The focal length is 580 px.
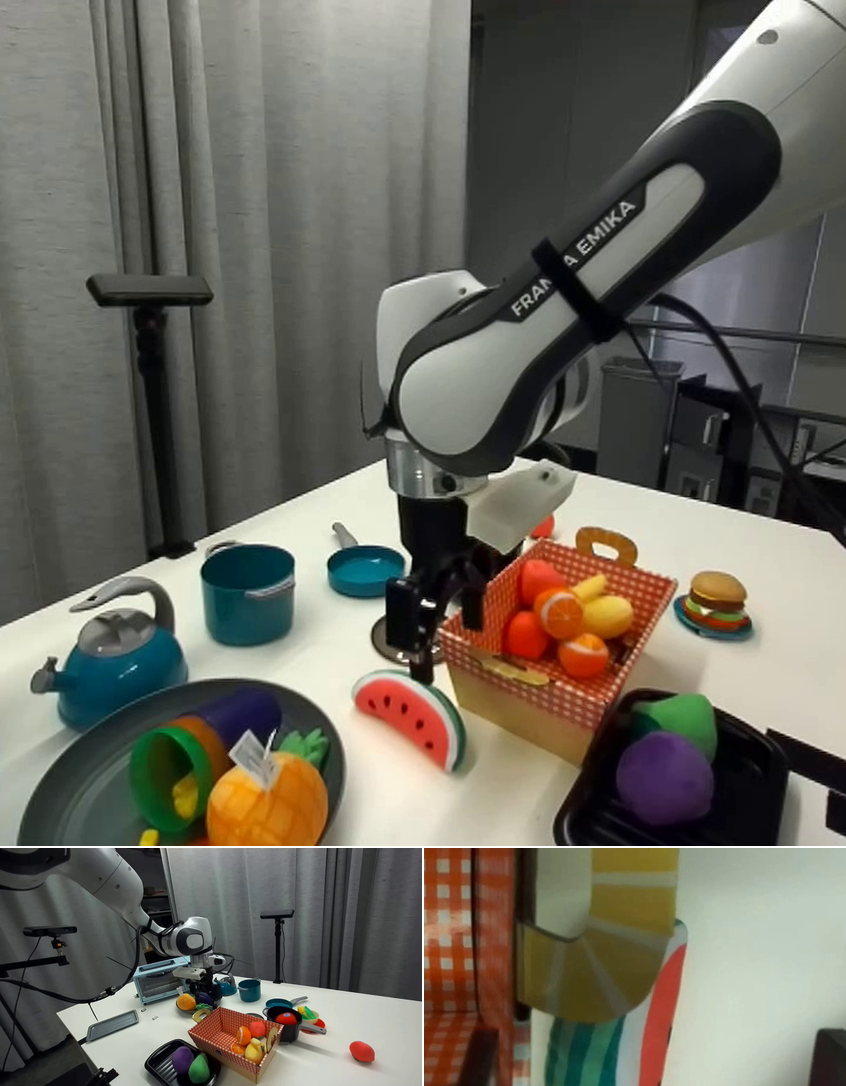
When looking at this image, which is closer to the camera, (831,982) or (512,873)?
(512,873)

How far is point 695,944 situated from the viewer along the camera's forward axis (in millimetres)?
272

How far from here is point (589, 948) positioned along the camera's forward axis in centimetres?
15.8

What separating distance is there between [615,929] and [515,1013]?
39mm

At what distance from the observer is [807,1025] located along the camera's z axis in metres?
0.287

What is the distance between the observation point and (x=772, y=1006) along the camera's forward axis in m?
0.283

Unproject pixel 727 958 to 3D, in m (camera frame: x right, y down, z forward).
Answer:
(0.041, -0.004, 0.275)

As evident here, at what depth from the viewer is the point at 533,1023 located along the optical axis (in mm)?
267

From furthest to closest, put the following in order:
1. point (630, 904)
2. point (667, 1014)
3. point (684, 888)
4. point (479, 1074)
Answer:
point (684, 888) > point (667, 1014) > point (630, 904) > point (479, 1074)

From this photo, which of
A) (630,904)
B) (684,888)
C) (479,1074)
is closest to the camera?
(479,1074)

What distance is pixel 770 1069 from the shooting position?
28.9 cm

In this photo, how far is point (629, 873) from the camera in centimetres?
14.9

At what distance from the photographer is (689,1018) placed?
0.279 meters

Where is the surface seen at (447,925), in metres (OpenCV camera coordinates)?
(-0.083, -0.018, 0.249)

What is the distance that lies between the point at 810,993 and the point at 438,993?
171mm

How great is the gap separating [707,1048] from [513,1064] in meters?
0.133

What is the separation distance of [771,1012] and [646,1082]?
0.287ft

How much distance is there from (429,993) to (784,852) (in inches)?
6.69

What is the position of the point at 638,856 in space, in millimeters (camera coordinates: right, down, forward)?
(0, -28, 148)

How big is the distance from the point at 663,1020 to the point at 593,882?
0.094 m

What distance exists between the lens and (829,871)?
27.3 centimetres

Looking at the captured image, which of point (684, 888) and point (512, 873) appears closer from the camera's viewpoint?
point (512, 873)

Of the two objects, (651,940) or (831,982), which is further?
(831,982)
